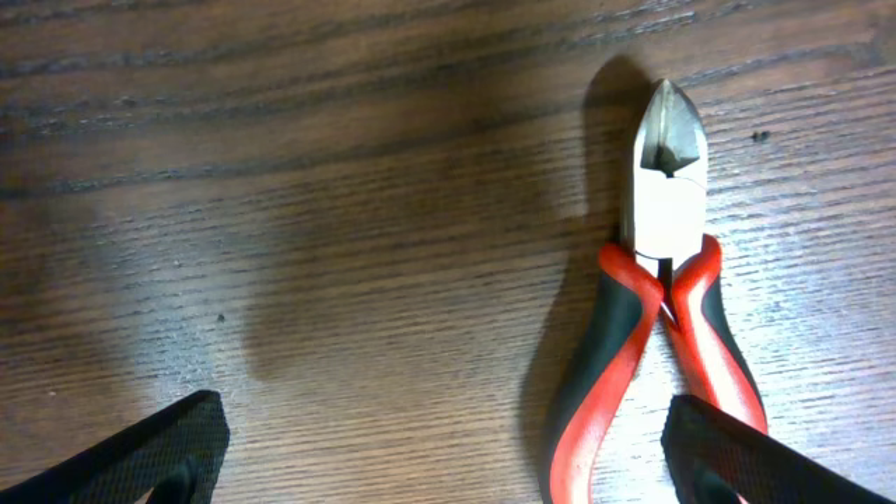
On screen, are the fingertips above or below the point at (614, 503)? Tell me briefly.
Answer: In the picture, the fingertips are above the point at (614, 503).
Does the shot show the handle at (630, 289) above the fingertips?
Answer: Yes.
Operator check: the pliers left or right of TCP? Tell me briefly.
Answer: Looks like right.
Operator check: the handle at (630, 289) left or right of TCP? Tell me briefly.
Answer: Looks like right.
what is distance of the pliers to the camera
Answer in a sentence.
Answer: It's 84 mm away.
